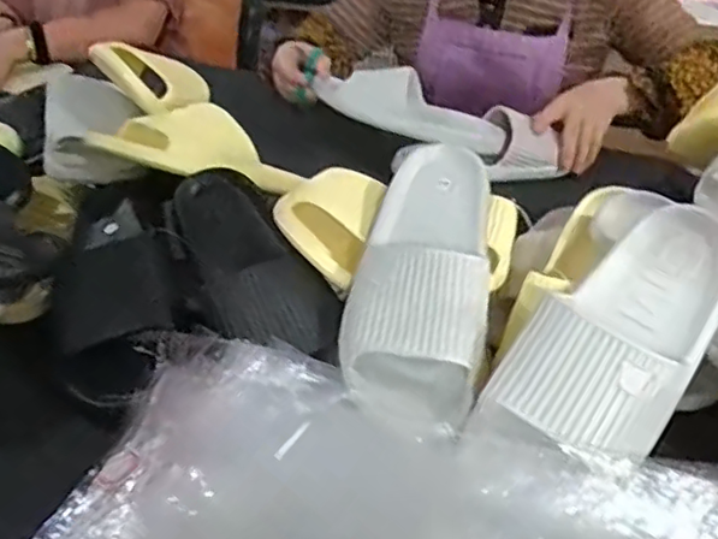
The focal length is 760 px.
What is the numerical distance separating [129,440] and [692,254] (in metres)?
0.436

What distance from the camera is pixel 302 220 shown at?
0.659 meters

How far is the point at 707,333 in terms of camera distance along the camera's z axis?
1.801 feet

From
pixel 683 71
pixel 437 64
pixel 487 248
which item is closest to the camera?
pixel 487 248

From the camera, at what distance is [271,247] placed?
0.629 m

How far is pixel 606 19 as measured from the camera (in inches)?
45.31

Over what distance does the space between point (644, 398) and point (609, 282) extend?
0.357ft

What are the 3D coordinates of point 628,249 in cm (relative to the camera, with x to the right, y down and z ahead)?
(20.5, -1.5, 57.7)

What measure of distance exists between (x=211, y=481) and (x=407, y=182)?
30.7 cm

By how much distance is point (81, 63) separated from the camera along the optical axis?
1.355 m

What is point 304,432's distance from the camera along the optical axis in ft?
1.759

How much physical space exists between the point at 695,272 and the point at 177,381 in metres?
0.392

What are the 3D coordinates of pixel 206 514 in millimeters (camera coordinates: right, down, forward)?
(-101, 161, 499)

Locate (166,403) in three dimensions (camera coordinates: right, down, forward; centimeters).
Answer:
(-14.0, 9.8, 55.0)

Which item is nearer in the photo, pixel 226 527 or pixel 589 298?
pixel 226 527

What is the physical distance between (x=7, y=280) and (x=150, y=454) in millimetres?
240

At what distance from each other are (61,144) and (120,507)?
16.56 inches

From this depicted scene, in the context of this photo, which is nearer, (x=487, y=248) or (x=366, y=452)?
(x=366, y=452)

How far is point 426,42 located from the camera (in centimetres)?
120.1

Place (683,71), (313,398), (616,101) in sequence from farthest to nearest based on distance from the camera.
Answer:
(683,71) > (616,101) > (313,398)

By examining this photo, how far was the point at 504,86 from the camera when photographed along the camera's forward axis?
45.94 inches

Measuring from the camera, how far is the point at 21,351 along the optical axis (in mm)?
650

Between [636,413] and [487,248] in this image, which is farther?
[487,248]
